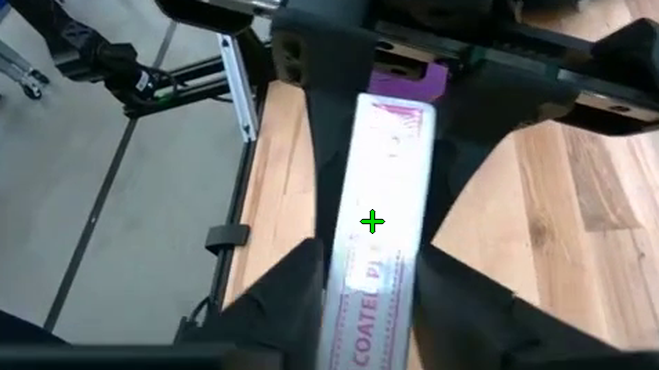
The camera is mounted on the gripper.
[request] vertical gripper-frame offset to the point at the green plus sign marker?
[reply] Roughly 0.012 m up.
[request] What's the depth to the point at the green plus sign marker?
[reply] I'd say 0.101 m.
